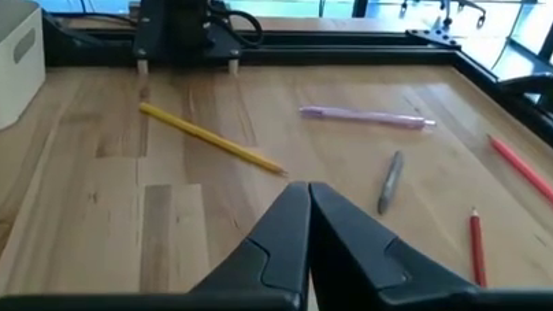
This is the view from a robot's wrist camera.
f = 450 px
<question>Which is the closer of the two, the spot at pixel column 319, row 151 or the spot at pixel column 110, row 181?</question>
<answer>The spot at pixel column 110, row 181</answer>
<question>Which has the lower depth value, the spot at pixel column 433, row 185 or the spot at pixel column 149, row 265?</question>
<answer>The spot at pixel column 149, row 265</answer>
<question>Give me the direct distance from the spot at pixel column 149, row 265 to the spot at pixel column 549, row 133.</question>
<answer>Around 0.423 m</answer>
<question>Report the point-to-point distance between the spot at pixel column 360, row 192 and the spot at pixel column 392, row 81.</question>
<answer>Around 0.234 m</answer>
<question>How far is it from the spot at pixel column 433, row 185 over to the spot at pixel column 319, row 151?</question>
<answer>Around 0.105 m</answer>
